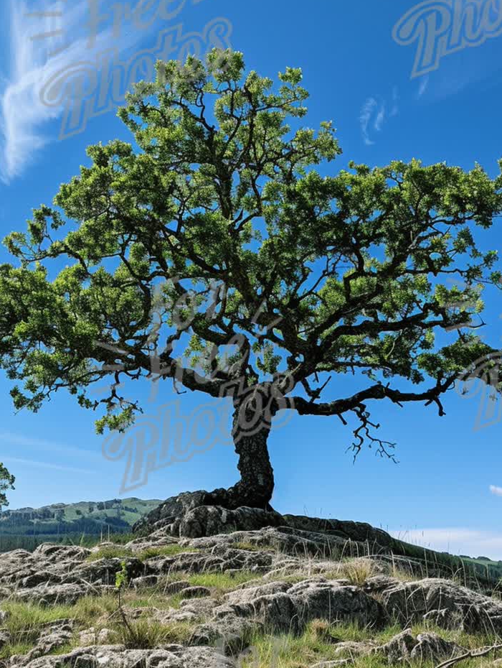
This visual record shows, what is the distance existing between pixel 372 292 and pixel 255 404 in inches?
237

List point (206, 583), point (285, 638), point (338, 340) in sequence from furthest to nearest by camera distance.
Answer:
point (338, 340) → point (206, 583) → point (285, 638)

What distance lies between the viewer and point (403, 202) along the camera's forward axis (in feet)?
66.7

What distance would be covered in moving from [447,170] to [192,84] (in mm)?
9301

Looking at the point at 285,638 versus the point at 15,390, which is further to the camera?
the point at 15,390

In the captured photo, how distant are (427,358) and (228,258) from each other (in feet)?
28.2

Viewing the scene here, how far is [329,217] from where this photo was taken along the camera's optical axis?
20574mm

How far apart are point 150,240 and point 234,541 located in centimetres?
1081

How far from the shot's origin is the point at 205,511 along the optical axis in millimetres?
19060

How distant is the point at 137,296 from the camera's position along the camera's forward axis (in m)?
21.9

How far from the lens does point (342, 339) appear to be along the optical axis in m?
25.4

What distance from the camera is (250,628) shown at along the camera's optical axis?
8568mm

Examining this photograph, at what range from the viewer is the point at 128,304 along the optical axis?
20665 millimetres

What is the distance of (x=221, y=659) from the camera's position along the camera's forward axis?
7364 millimetres

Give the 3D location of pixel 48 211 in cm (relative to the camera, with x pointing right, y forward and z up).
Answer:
(-763, 2349, 462)

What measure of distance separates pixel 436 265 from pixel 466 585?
11.2 metres

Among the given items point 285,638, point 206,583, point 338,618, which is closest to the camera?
point 285,638

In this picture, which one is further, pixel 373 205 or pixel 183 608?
pixel 373 205

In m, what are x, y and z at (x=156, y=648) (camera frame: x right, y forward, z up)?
(-1.13, 7.71, -3.75)

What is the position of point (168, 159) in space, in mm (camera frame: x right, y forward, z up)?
(-2943, 22344, 6250)

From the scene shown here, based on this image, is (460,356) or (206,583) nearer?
(206,583)

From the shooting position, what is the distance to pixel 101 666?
7338 mm

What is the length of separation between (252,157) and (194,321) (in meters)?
6.71
